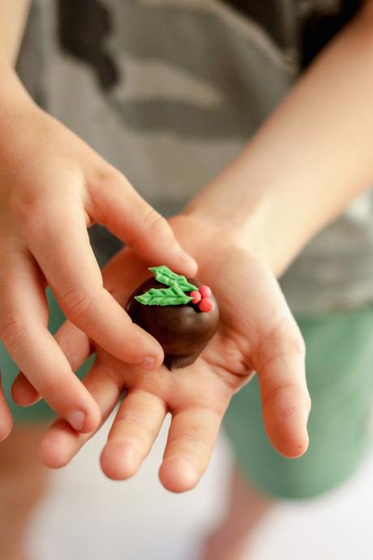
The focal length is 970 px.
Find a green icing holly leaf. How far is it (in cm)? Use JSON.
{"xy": [164, 297], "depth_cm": 29.2}
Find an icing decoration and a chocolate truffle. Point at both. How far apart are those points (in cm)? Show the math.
Icing decoration: at (169, 292), depth ≈ 29.2 cm
Chocolate truffle: at (175, 315), depth ≈ 29.5 cm
Offset across the image ≈ 0.7 cm
Depth offset = 29.5 - 29.2 = 0.3 cm
Total distance = sqrt(offset across the image^2 + depth offset^2) = sqrt(0.7^2 + 0.3^2) = 0.8 cm
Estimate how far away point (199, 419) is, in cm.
27.6
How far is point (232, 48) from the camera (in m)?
0.34
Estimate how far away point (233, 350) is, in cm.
29.6
